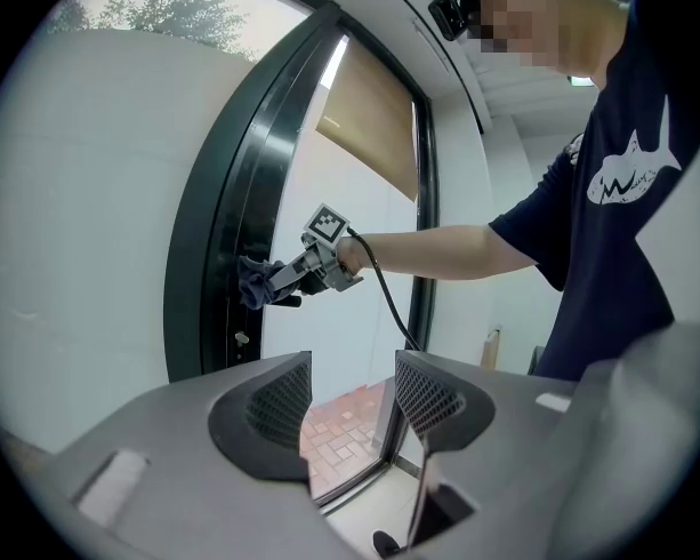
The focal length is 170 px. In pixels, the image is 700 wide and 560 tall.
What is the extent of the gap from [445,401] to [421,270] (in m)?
0.281

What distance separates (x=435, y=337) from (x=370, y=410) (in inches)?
19.58

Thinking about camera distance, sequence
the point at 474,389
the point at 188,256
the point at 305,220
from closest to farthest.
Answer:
1. the point at 474,389
2. the point at 188,256
3. the point at 305,220

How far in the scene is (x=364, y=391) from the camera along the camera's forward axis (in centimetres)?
64.9

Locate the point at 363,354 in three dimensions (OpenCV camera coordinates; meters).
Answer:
(0.050, 0.274, 0.602)

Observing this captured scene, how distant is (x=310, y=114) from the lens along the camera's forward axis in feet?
1.224

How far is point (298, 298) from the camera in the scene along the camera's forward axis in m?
0.353

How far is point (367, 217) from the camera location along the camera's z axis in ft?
1.847

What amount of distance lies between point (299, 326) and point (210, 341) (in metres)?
0.213

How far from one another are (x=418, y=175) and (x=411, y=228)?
324 millimetres

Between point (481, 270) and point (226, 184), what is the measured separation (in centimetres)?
48.4

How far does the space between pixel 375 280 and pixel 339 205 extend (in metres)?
0.286

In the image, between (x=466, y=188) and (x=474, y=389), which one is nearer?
(x=474, y=389)

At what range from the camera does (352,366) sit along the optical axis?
0.566 m

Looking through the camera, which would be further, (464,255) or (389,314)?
(389,314)

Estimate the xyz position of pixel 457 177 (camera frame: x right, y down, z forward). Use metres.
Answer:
(0.599, -0.565, 0.781)

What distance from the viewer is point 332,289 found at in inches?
19.42

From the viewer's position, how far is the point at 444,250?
275 millimetres

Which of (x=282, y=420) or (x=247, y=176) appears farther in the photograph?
(x=247, y=176)

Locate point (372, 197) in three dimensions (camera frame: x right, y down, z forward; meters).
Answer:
(0.082, -0.295, 0.573)

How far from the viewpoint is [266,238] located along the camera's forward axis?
0.341 metres

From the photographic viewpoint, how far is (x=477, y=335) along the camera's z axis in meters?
0.714

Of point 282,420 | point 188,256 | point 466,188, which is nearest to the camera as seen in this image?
point 282,420
